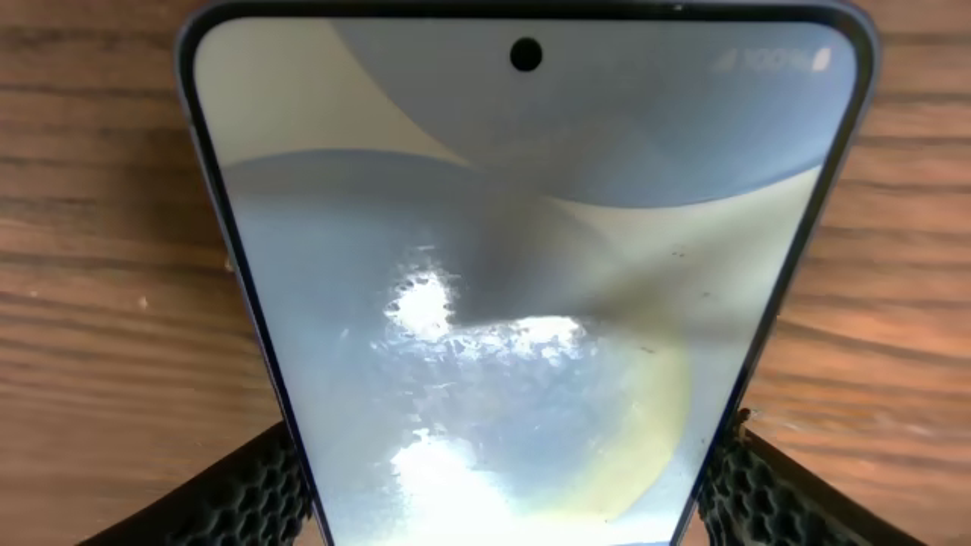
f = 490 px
The left/right gap between the gripper fingers and the phone at (521, 181) measures 0.5 centimeters to the right.
Viewed through the wrist-mounted camera, the phone at (521, 181) is displaced vertically from the gripper's boresight by 5.6 centimeters up.
